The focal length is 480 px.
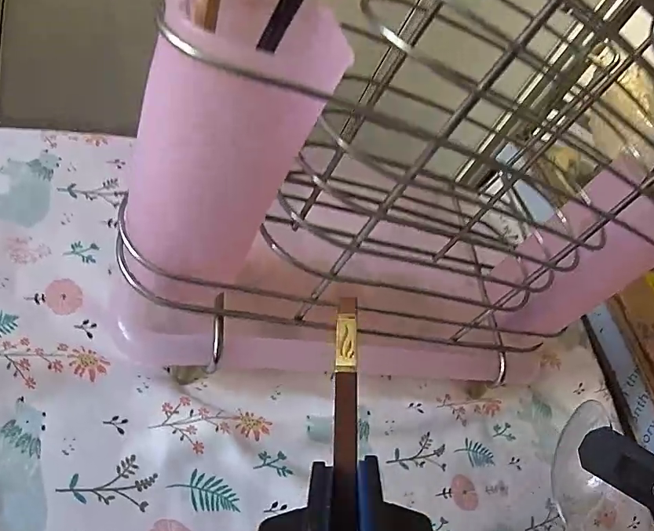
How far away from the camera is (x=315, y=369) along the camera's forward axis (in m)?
0.235

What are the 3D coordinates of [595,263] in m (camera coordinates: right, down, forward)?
(0.142, -0.006, 0.231)

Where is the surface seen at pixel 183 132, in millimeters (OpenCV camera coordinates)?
(-44, -42, 141)

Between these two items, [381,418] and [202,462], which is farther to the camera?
[381,418]

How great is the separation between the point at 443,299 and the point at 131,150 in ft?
0.734

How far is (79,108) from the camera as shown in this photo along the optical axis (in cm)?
90.4

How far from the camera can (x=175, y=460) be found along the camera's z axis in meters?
0.195

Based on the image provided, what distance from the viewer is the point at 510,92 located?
111.4 centimetres

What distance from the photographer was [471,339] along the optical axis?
0.275m

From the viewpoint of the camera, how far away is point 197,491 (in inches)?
7.56

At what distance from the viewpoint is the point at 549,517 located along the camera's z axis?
0.255 meters

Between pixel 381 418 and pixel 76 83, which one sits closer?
pixel 381 418

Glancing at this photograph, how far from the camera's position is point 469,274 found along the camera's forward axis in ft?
0.998

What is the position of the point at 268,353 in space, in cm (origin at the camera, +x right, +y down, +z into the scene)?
(-2.7, 4.1, 22.3)

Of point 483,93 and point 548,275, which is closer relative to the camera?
point 483,93

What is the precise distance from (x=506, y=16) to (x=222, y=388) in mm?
1042

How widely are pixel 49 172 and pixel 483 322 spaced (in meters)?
0.282

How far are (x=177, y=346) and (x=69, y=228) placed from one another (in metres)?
0.109

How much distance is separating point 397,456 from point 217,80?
8.18 inches

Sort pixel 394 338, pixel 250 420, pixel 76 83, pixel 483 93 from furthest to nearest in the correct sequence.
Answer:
pixel 76 83 > pixel 394 338 > pixel 250 420 > pixel 483 93

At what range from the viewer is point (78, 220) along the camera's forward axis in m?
0.254

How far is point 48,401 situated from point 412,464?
192 mm

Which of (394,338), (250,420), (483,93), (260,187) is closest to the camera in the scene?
(483,93)
